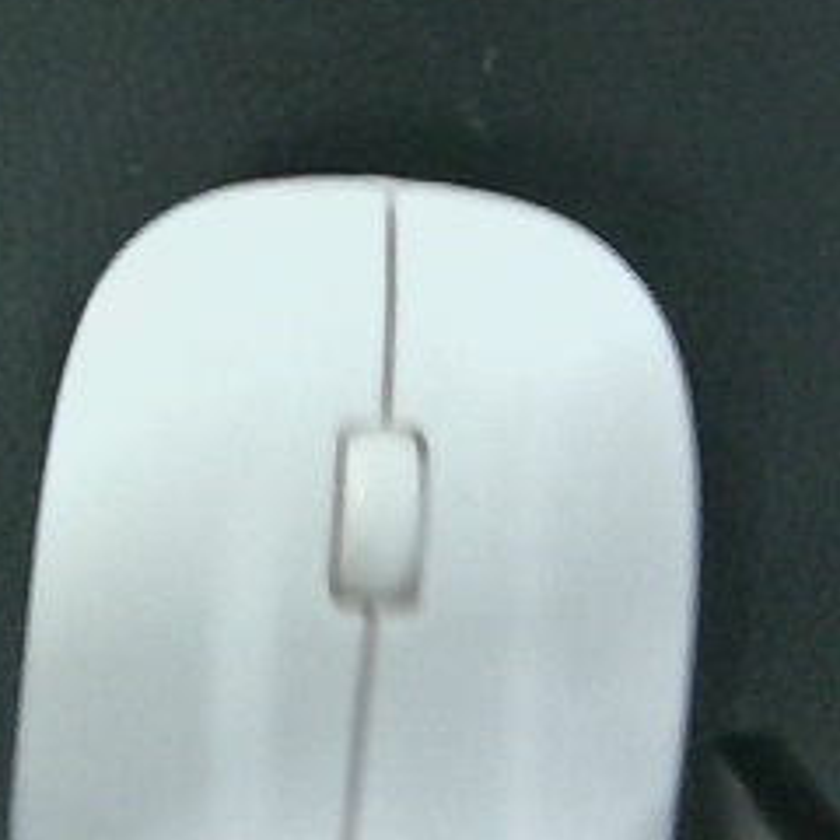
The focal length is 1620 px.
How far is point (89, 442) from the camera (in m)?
0.135
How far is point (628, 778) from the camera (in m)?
0.138
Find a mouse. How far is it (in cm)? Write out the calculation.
Location: (365, 575)
Endpoints: (30, 611), (690, 652)
Apparent span = sqrt((690 - 30)^2 + (652 - 611)^2) = 661 px
Physical span ≈ 5.6 cm
Distance = focal length * physical span / apparent span = 1620 * 5.6 / 661 = 13.7 cm
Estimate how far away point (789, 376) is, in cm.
15.9
